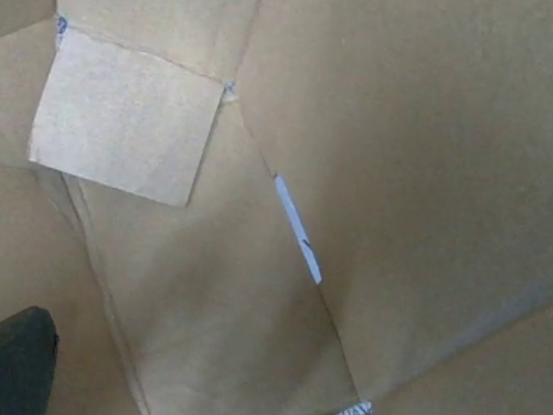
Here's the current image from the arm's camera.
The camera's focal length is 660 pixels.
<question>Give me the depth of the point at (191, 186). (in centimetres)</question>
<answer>16.8 cm</answer>
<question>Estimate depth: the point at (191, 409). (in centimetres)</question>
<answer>15.4 cm</answer>
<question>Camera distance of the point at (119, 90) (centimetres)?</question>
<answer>16.1 cm</answer>
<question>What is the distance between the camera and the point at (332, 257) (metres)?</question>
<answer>0.150 m</answer>
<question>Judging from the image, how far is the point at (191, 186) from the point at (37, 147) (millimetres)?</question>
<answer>40 mm</answer>
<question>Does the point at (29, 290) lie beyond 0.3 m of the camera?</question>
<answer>no</answer>
